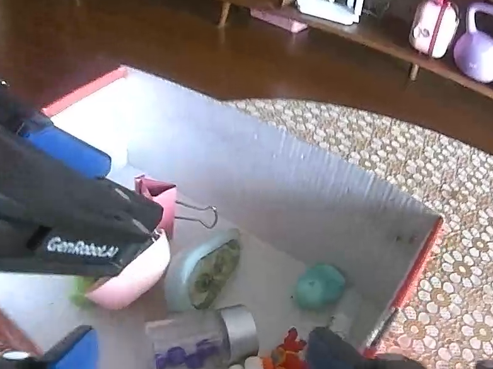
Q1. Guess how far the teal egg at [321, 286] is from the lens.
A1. 33.9 cm

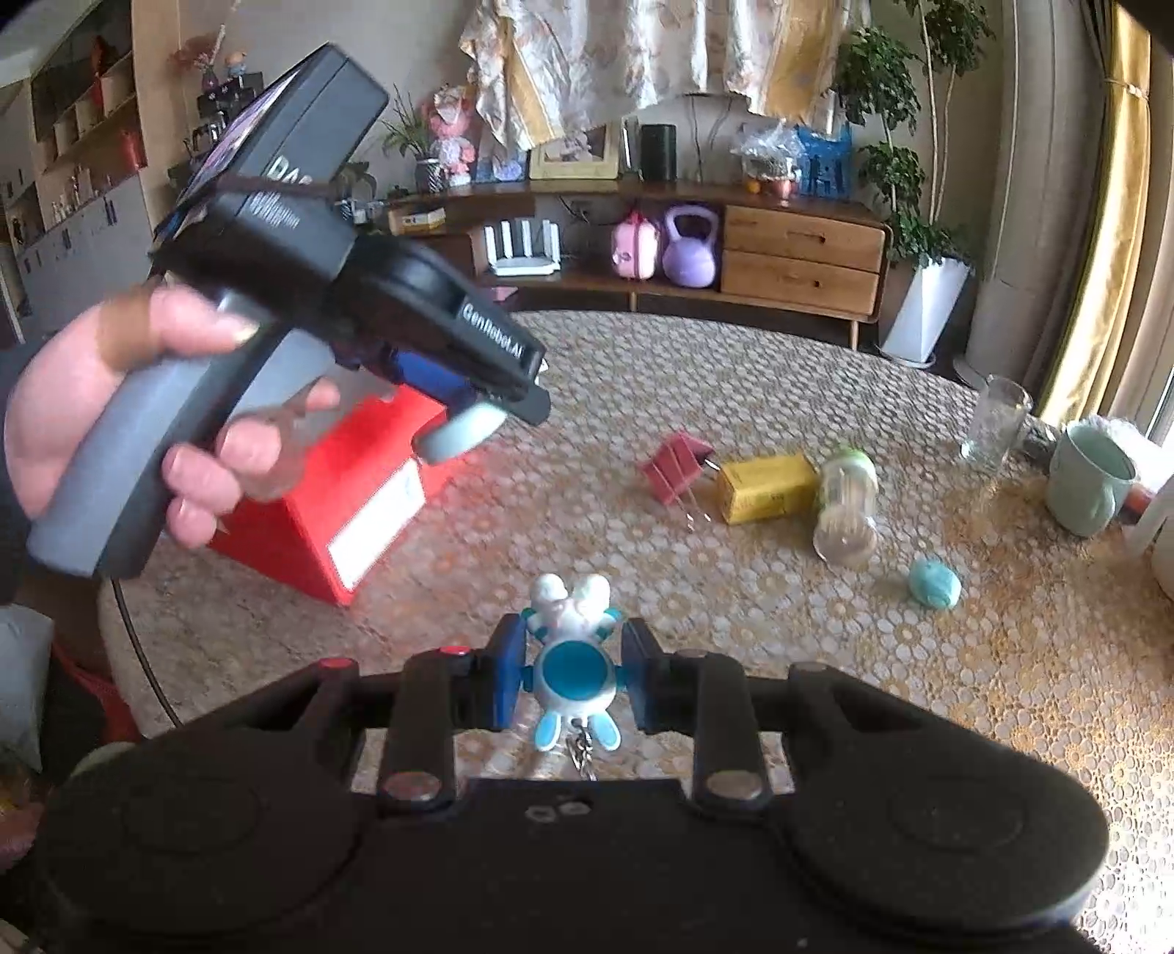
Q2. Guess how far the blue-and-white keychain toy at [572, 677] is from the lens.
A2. 12.8 cm

